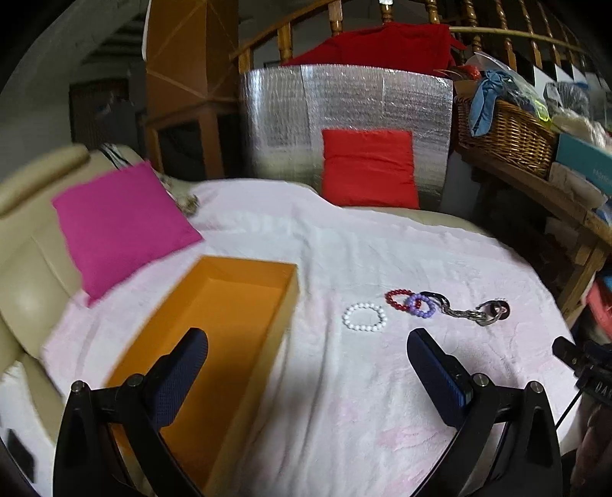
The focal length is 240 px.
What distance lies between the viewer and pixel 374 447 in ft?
0.652

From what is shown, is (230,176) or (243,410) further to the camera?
(230,176)

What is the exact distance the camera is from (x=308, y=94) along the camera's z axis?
87.0cm

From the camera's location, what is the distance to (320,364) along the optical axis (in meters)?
0.298

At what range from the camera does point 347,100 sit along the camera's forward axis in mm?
858

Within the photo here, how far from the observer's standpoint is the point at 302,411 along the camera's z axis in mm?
244

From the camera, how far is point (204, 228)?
70.5 cm

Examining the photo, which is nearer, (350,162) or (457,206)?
(350,162)

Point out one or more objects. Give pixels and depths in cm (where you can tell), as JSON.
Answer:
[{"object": "white bead bracelet", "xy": [364, 316]}, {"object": "empty orange box", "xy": [214, 337], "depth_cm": 33.7}, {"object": "pale pink blanket", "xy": [344, 382], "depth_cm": 27.4}, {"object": "red pillow", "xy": [369, 168], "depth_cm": 87.6}, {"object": "metal watch", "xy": [465, 312], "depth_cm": 35.1}, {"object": "silver foil panel", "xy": [344, 115], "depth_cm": 90.3}]

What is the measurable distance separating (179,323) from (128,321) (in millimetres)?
133

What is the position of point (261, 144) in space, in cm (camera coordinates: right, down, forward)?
(-21.7, -59.1, 105.1)

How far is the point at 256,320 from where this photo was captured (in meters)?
0.365

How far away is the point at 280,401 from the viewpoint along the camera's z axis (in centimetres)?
25.5

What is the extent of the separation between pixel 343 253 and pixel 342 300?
0.504 ft

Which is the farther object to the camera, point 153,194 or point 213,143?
point 213,143

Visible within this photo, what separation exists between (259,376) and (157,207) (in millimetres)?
561

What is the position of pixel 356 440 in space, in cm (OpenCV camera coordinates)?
(5.9, 20.4, 20.9)

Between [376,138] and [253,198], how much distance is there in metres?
0.605
